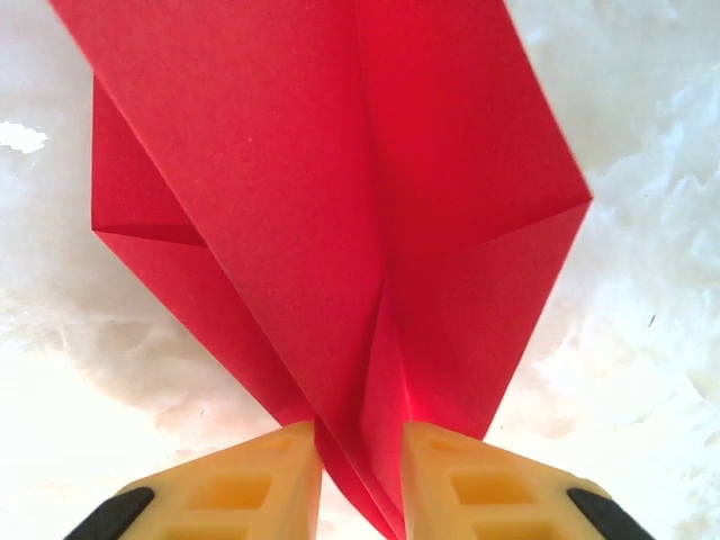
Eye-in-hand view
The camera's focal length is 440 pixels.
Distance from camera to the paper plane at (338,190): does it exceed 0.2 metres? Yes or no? No
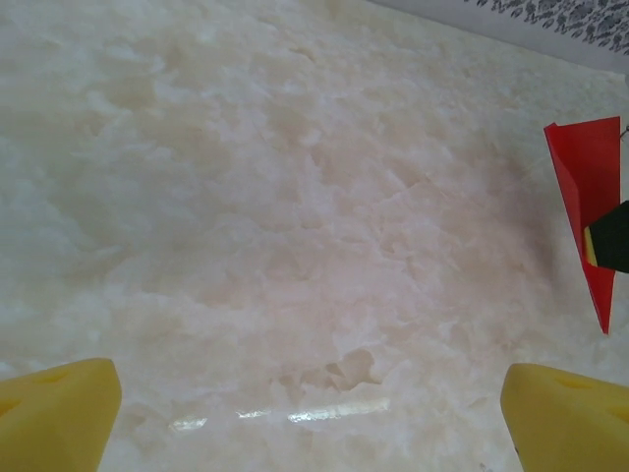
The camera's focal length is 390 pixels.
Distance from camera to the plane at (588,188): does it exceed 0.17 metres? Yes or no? Yes
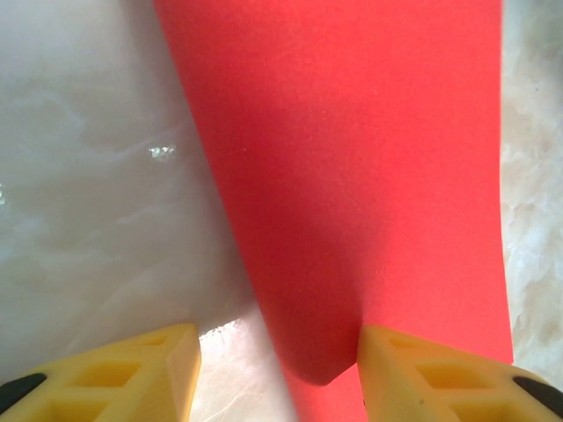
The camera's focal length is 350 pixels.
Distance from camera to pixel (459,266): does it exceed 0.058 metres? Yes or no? Yes
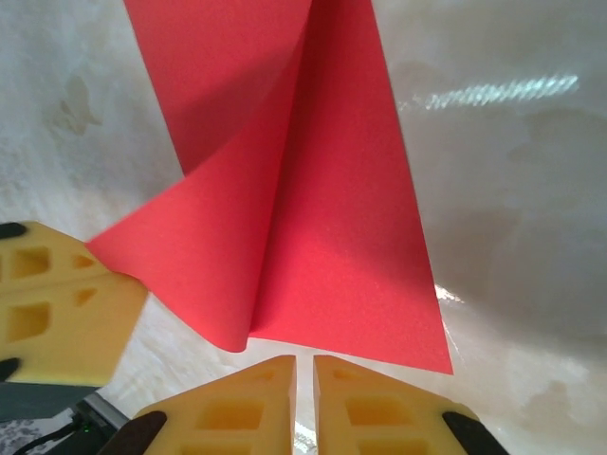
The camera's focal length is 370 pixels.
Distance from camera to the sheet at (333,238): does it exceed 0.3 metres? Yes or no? No
